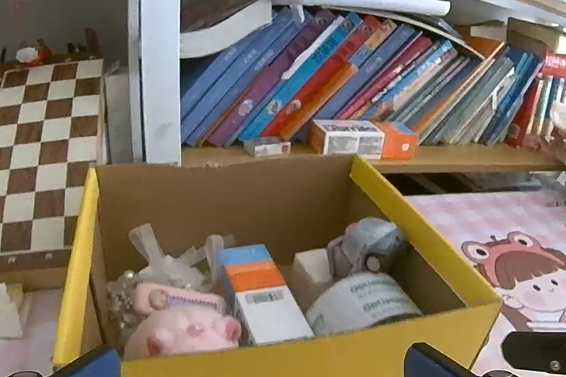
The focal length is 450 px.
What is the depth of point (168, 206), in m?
0.373
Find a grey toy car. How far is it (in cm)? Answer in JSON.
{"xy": [366, 246], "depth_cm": 29.9}
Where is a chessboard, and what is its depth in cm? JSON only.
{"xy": [35, 162], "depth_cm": 39.4}
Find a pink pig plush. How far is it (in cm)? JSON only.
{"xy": [190, 336], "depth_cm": 22.5}
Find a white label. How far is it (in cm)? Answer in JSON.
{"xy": [360, 306], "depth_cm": 27.6}
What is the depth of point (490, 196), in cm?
62.8
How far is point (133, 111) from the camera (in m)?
0.508
